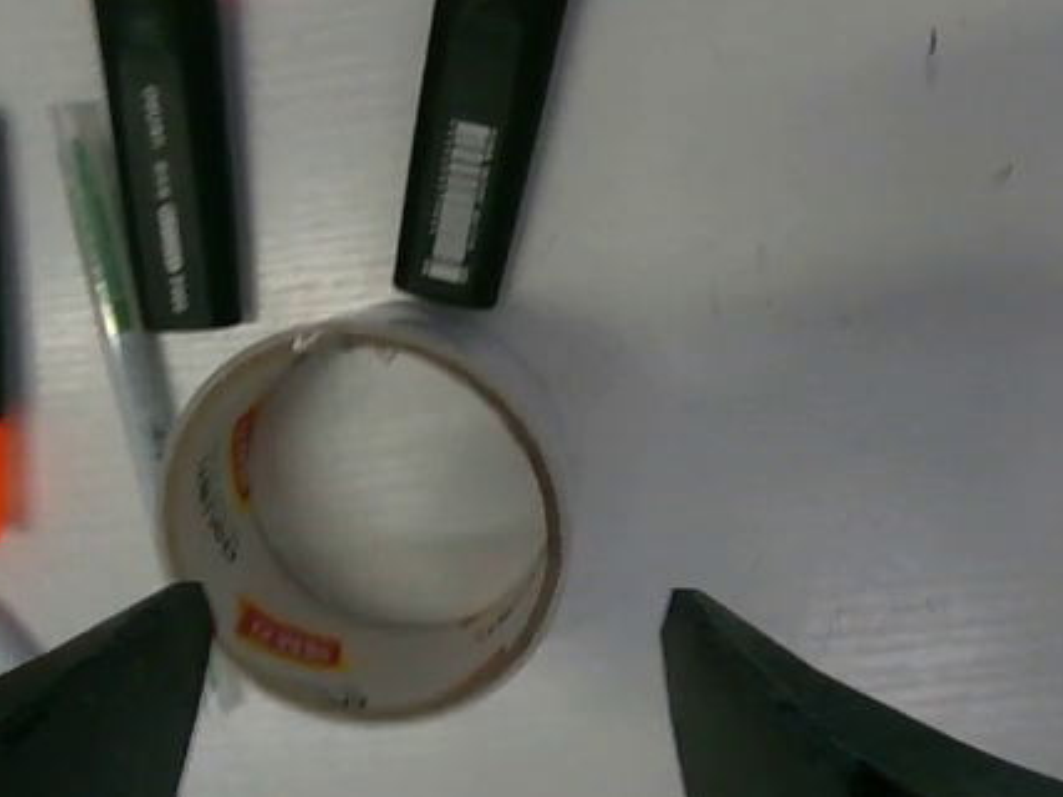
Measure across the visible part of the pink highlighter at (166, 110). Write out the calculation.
Actual size ~ 2.5 cm
Opposite edges: (112, 115), (226, 106)
Size in pixels = sqrt((226 - 112)**2 + (115 - 106)**2) = 114 px
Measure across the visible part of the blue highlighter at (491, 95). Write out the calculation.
Actual size ~ 2.5 cm
Opposite edges: (425, 81), (544, 107)
Size in pixels = sqrt((544 - 425)**2 + (107 - 81)**2) = 122 px
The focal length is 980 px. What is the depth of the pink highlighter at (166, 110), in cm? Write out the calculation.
Depth = focal length * actual size / size in pixels = 980 * 2.5 / 114 = 21.5 cm
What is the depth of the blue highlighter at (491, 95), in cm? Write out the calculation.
Depth = focal length * actual size / size in pixels = 980 * 2.5 / 122 = 20.1 cm
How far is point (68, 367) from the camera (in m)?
0.240
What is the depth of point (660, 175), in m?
0.211
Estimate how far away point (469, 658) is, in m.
0.214
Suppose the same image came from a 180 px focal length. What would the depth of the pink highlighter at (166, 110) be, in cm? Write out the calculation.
Depth = focal length * actual size / size in pixels = 180 * 2.5 / 114 = 3.9 cm
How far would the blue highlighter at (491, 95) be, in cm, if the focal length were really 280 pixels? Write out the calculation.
Depth = focal length * actual size / size in pixels = 280 * 2.5 / 122 = 5.7 cm
